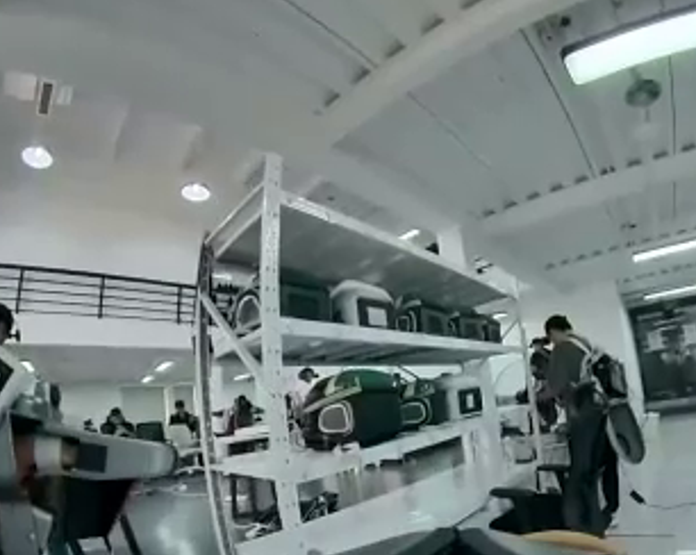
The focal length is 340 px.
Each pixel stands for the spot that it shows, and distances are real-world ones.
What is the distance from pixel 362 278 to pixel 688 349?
4.719m

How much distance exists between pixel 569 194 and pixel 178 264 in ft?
22.059

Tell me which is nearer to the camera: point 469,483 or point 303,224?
point 303,224

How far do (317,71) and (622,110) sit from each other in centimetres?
190.5

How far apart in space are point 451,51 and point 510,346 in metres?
1.680

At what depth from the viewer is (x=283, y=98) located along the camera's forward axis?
2064 millimetres

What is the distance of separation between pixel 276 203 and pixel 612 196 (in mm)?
2795

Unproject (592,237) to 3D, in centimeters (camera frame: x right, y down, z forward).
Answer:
(285.7, -63.0, 351.3)

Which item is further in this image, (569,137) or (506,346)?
(569,137)

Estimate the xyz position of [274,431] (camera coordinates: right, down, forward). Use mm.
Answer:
(-213, 393, 885)

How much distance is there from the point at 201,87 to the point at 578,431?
2.474 meters

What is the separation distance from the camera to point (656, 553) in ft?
3.186

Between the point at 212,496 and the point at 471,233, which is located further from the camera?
the point at 471,233

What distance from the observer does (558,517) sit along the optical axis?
1112 millimetres

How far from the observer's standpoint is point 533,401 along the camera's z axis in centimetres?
194.4

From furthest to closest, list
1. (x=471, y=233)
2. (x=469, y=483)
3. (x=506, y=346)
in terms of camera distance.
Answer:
1. (x=471, y=233)
2. (x=506, y=346)
3. (x=469, y=483)

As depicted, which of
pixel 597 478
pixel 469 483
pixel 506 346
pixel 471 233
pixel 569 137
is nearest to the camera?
pixel 597 478

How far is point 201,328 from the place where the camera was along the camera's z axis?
1.424m

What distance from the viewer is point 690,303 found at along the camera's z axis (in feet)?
10.558

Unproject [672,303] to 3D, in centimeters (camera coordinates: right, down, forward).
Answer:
(442.3, 11.6, 342.5)

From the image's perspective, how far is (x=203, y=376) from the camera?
135.4 cm

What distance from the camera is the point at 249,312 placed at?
1.202 metres

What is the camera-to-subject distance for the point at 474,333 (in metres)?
1.863
